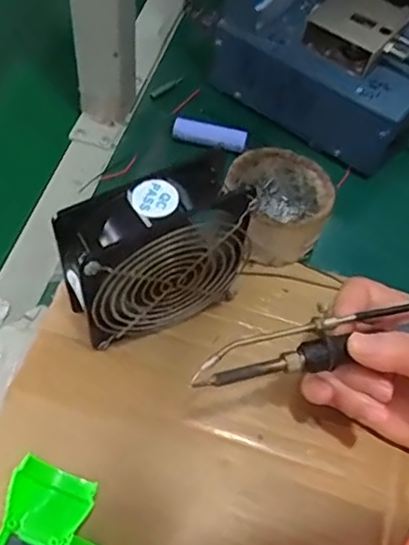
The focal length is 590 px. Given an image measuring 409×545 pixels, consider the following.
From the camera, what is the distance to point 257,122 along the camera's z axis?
22.54 inches

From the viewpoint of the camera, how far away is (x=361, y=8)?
513 millimetres

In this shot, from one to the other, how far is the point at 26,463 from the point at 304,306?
0.759ft

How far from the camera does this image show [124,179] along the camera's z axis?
525 mm

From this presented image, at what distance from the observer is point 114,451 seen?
387 mm

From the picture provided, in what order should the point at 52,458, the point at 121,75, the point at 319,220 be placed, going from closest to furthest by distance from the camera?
the point at 52,458
the point at 319,220
the point at 121,75

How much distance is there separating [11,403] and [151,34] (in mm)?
431

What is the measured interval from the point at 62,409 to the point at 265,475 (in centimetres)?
14.5

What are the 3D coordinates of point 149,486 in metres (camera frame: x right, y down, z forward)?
(-0.037, 0.142, 0.378)

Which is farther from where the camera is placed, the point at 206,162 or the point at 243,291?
the point at 243,291

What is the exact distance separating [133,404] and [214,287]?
100 millimetres

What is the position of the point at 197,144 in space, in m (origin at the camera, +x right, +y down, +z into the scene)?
(-0.008, -0.115, 0.547)

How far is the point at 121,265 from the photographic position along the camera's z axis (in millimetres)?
345

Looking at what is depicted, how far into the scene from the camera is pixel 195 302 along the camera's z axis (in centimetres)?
42.7

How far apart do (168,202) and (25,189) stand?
19.11 inches

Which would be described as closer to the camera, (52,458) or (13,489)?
(13,489)

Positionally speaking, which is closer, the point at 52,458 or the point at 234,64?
the point at 52,458

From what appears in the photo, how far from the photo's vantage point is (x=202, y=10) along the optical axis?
587mm

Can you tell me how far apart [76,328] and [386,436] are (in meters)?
0.229

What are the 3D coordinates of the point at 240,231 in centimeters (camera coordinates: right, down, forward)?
(2.2, -2.5, 37.7)

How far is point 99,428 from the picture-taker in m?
0.394

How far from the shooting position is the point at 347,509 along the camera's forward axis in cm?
38.3

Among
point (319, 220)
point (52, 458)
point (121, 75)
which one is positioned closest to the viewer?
point (52, 458)
